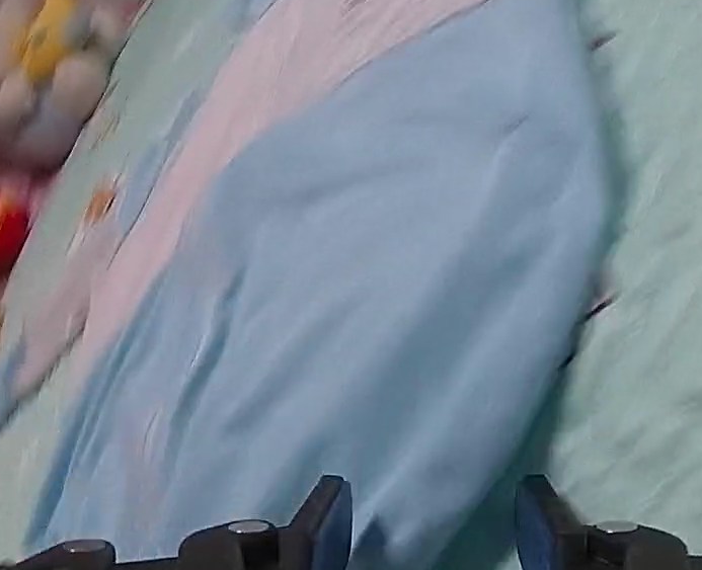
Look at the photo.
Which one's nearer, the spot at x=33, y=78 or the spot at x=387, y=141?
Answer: the spot at x=387, y=141
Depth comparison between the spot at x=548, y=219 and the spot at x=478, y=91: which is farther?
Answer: the spot at x=478, y=91
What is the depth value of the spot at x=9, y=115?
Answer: 55.1 inches
